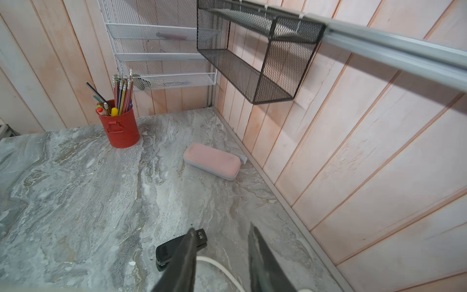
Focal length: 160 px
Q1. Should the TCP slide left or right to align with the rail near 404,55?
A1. Right

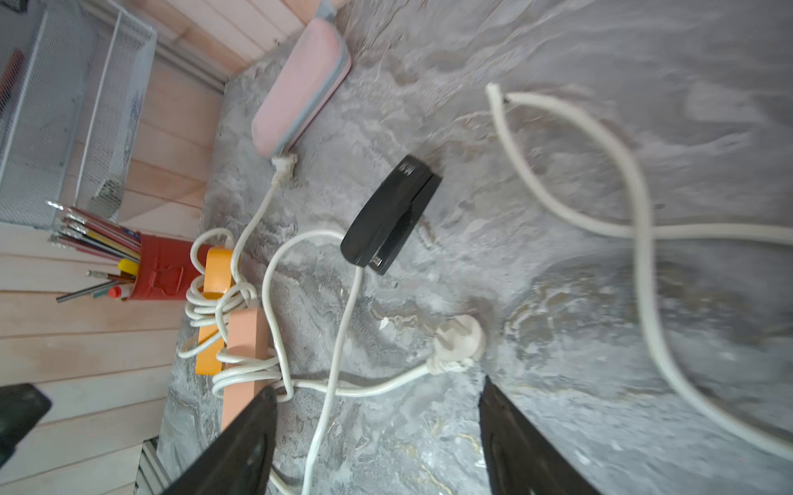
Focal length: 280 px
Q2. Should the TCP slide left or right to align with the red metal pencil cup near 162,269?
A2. Left

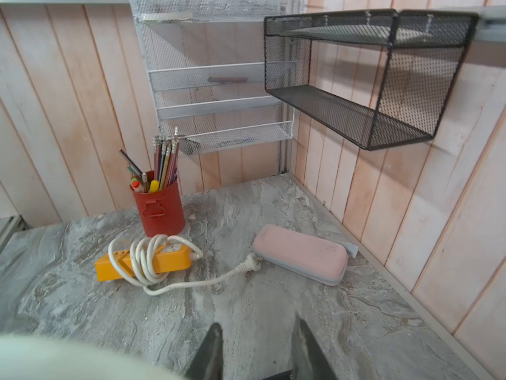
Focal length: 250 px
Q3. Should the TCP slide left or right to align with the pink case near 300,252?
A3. Right

